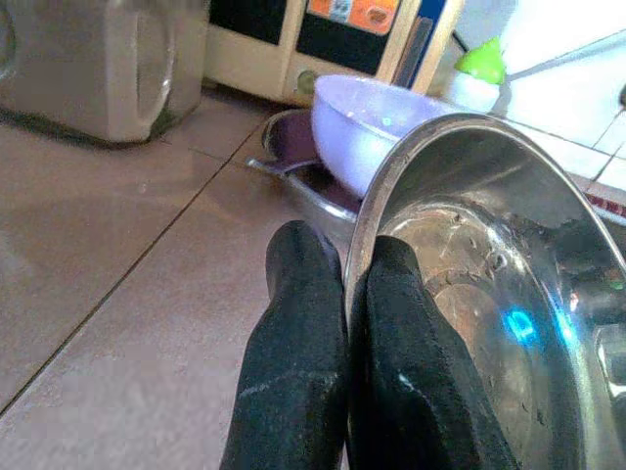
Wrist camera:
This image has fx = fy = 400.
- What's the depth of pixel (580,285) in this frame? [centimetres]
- ~17.4 centimeters
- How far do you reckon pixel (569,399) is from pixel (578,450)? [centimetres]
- ~1.9 centimeters
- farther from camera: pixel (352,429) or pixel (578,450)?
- pixel (578,450)
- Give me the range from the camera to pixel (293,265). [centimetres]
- ~7.9 centimeters
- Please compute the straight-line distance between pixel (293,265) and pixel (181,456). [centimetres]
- ~9.1 centimeters
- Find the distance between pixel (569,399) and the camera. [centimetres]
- ~16.3 centimeters
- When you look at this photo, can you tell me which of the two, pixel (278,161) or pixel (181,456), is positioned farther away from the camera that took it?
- pixel (278,161)
